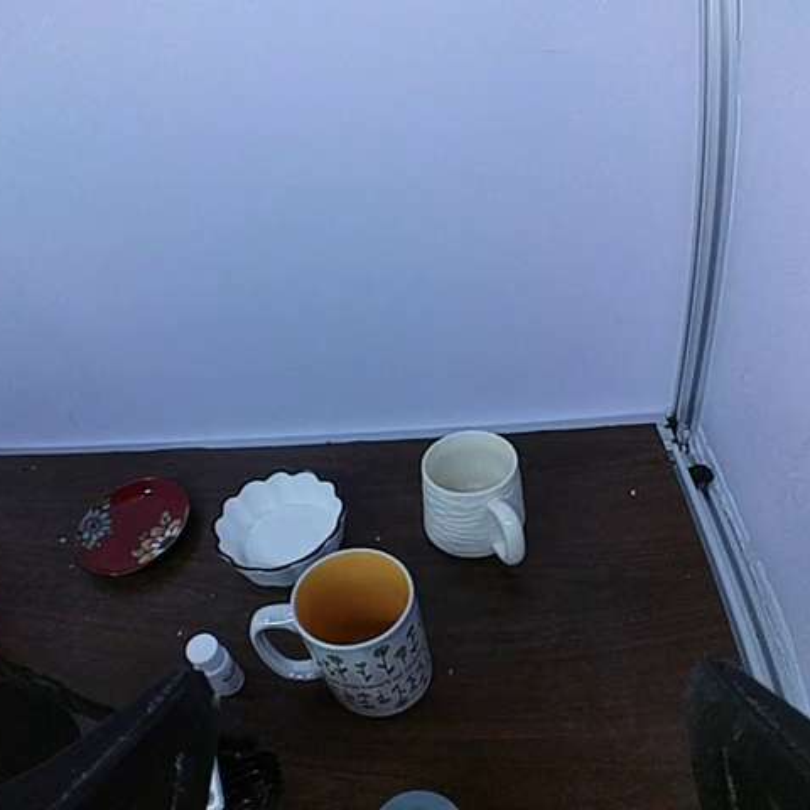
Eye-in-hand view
Operator: Say how far the tool tip is from the small white bottle at pixel [206, 653]. Report lengths in millimetres. Format: JSON
Robot: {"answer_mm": 396}
Operator: Operator question: is the flowered mug at pixel [353, 608] on the right of the gripper? Format: JSON
Robot: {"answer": false}
Operator: Is the flowered mug at pixel [353, 608] still farther away than 140 mm along the line the tool tip is pointing? Format: JSON
Robot: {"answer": true}
